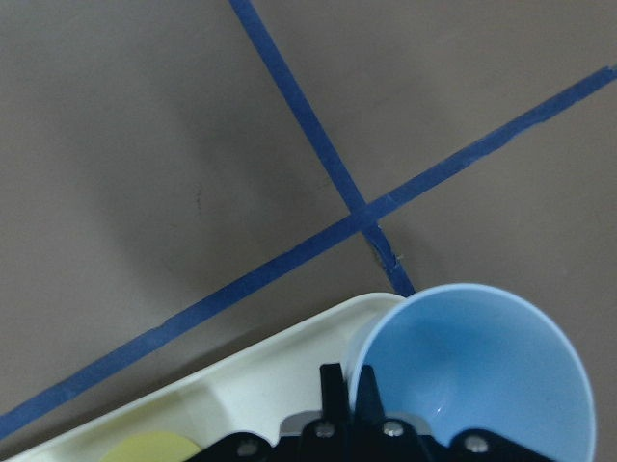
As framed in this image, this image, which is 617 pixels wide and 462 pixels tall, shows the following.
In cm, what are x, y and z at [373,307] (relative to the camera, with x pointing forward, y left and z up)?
(24.5, -3.1, -4.2)

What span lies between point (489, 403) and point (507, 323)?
1.51 inches

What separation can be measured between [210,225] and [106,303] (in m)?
0.07

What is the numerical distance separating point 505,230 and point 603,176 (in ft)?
0.23

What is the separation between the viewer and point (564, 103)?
0.26 metres

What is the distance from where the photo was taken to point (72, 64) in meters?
0.22

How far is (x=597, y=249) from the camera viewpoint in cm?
26.7

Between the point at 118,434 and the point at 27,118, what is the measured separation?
16.3 cm

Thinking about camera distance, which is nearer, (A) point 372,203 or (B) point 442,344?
(B) point 442,344

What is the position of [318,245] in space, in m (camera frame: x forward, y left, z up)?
(0.243, -0.001, -0.008)

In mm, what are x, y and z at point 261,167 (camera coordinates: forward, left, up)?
(237, 29, 33)

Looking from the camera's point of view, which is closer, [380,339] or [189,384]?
[380,339]

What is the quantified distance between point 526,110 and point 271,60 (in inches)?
5.79

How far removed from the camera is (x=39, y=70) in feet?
0.72

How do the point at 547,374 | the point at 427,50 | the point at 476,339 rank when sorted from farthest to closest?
the point at 427,50, the point at 476,339, the point at 547,374

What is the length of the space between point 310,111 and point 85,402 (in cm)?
19.0

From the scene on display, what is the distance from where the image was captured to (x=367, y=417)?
0.401 ft

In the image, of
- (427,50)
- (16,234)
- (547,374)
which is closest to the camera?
(547,374)

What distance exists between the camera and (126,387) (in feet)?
0.76

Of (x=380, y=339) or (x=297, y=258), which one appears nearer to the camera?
(x=380, y=339)

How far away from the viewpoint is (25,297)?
0.725 feet

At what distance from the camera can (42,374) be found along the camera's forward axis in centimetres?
22.3

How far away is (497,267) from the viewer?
0.26 metres
